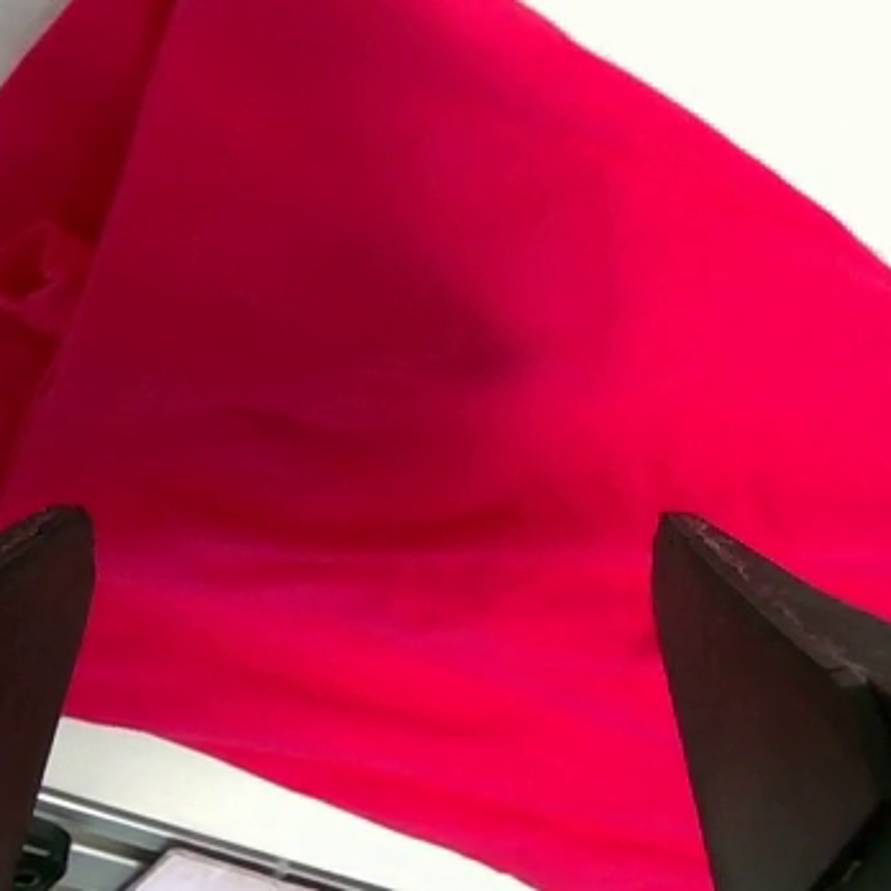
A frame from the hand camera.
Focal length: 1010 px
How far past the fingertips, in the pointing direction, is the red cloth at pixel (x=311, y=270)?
I'd say 55 mm.
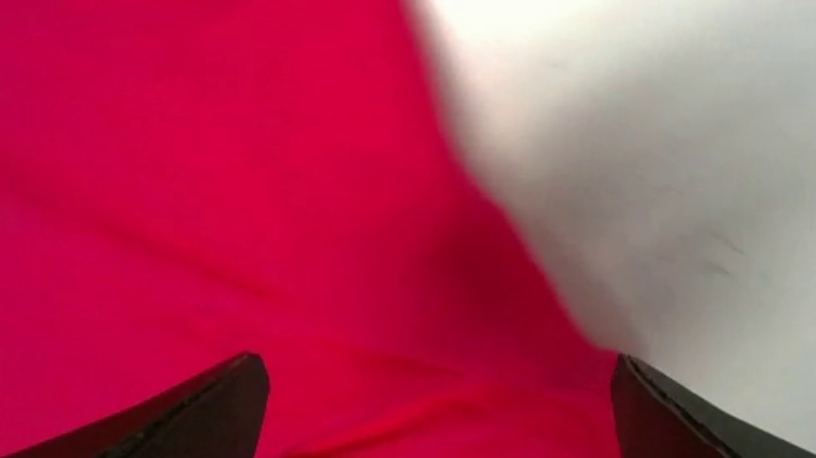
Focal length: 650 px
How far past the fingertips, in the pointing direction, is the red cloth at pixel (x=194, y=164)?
I'd say 113 mm.
